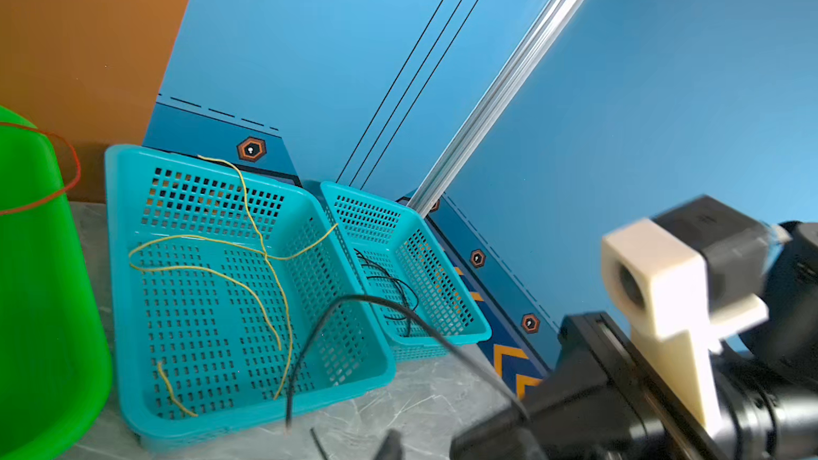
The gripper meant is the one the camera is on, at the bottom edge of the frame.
Taken left-right from the claw, the green basket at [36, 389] is located 33.0 centimeters to the left.
The approach-axis offset between the TCP and the green basket is 13.9 centimeters.
